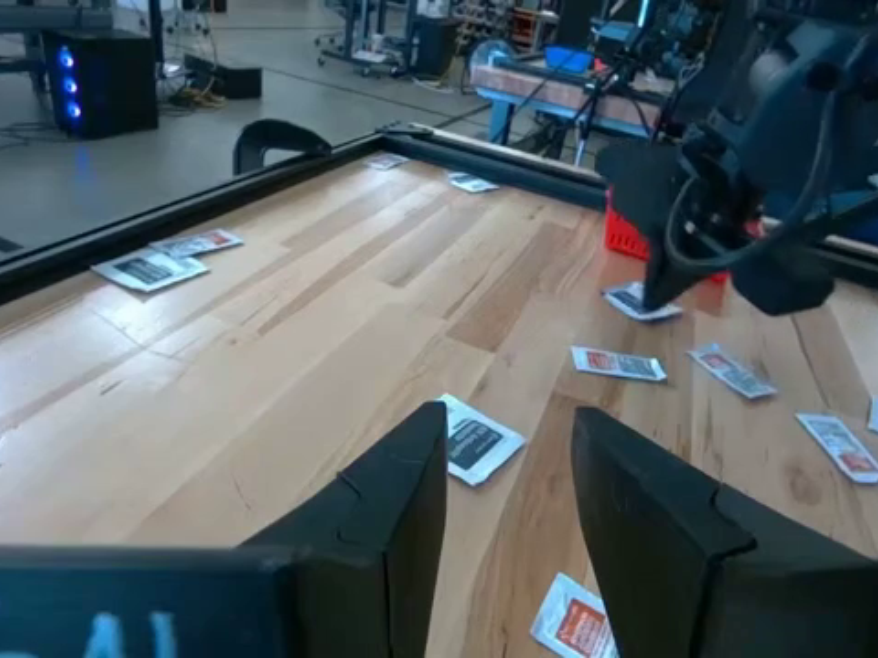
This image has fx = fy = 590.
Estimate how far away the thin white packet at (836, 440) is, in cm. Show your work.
Actual size ≈ 5.8 cm
Opposite edges: (813, 415), (875, 482)
Size in pixels = √((875 − 813)² + (482 − 415)²) = 91 px
Depth = focal length × actual size ÷ size in pixels = 590 × 5.8 ÷ 91 = 37.6 cm
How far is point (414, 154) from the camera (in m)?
0.78
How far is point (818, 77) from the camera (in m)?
0.28
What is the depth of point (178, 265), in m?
0.43
